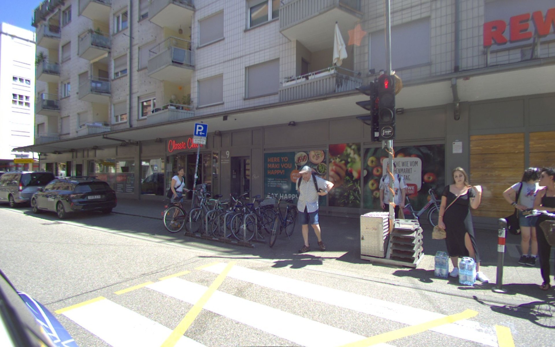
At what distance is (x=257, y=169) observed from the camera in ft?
39.3

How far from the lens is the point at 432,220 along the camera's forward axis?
5.04m

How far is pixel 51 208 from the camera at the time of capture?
38.3 feet

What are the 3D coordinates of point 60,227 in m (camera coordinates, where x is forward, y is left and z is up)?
(8.89, 6.57, -1.65)

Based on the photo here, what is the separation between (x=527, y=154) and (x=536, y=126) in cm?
68

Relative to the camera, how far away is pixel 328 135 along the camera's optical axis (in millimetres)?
10163

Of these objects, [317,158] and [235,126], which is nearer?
[317,158]

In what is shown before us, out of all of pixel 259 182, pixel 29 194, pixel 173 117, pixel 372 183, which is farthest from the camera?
pixel 29 194

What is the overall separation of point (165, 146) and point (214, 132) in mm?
7769

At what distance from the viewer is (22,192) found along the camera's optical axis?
1400 cm

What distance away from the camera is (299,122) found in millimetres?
10676

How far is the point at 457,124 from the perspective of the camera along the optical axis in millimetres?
7953

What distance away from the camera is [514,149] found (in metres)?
7.24

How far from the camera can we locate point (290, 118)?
1042 centimetres

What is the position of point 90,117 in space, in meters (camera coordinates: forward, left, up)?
(20.54, 12.98, 3.81)

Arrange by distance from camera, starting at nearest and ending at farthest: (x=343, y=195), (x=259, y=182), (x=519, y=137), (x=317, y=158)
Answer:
(x=343, y=195), (x=519, y=137), (x=317, y=158), (x=259, y=182)

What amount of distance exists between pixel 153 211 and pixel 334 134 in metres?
7.90

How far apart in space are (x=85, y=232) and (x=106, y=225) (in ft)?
3.51

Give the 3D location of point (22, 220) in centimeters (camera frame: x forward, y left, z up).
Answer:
(1025, 889, -167)

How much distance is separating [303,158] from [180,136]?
7.32m

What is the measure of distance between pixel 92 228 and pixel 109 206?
2.07 metres

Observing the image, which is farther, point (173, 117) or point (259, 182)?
point (173, 117)
